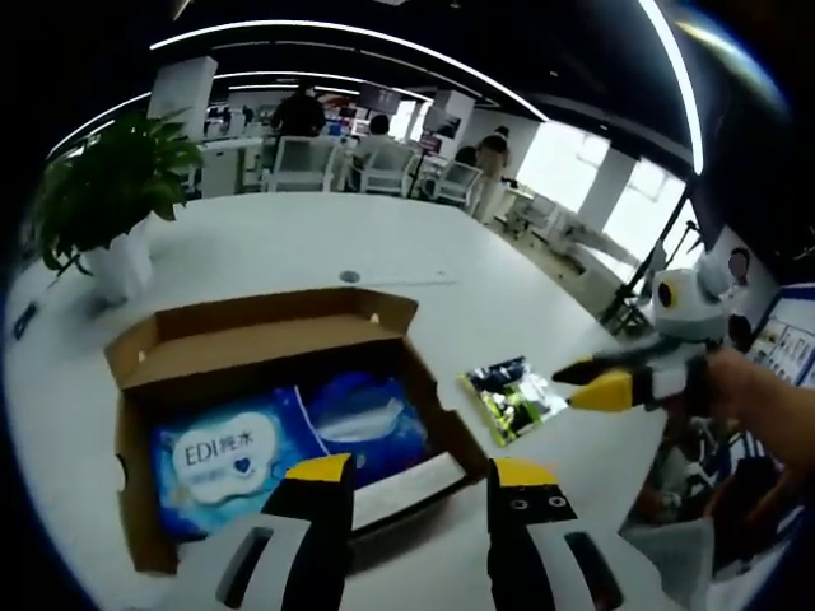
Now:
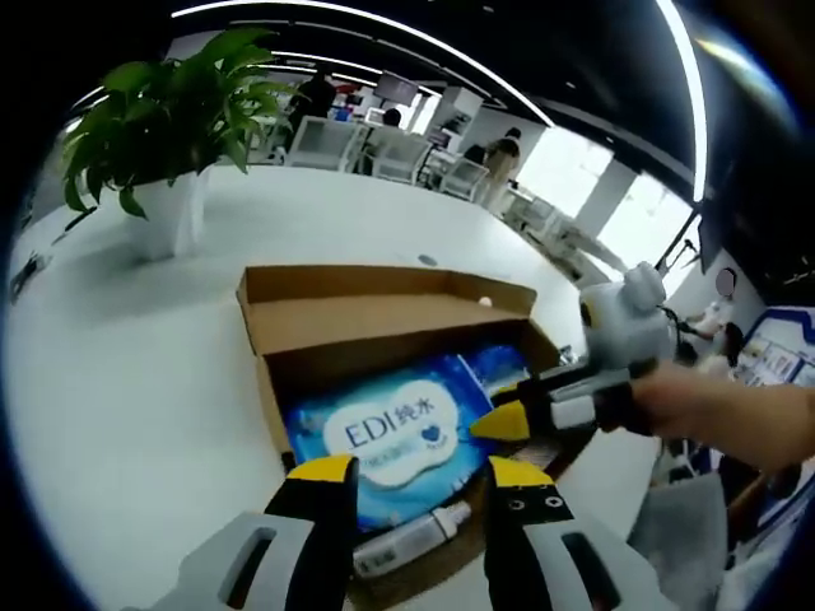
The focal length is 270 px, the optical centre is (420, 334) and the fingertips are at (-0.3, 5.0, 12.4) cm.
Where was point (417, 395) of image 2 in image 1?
[242, 427]
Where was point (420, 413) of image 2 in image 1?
[240, 444]
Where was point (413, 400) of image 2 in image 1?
[237, 431]
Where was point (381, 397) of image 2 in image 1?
[216, 426]
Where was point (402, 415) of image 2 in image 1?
[224, 444]
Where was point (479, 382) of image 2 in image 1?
[308, 416]
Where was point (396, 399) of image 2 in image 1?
[226, 428]
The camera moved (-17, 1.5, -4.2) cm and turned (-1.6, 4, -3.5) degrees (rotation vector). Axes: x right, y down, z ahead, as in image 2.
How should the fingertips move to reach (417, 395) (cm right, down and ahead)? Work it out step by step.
Same point in image 1: (242, 427)
Lens distortion: too large to triangulate
Depth ≈ 22.1 cm
Right of the camera = (x - centre x) * depth / focal length = (417 - 420) * 22.1 / 270 = -0.2 cm
Down from the camera = (y - centre y) * depth / focal length = (395 - 334) * 22.1 / 270 = 5.0 cm
From the fingertips = (right, down, depth) - fingertips = (-0.2, 5.0, 22.1) - (-0.3, 5.0, 12.4) = (0.1, 0.0, 9.7) cm
Between the fingers? no
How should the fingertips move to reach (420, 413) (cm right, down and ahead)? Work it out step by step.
Same point in image 1: (240, 444)
Lens distortion: too large to triangulate
Depth ≈ 21.0 cm
Right of the camera ≈ 0.0 cm
Down from the camera ≈ 6.3 cm
From the fingertips = (right, down, depth) - fingertips = (0.0, 6.3, 21.0) - (-0.3, 5.0, 12.4) = (0.3, 1.3, 8.6) cm
Between the fingers? no
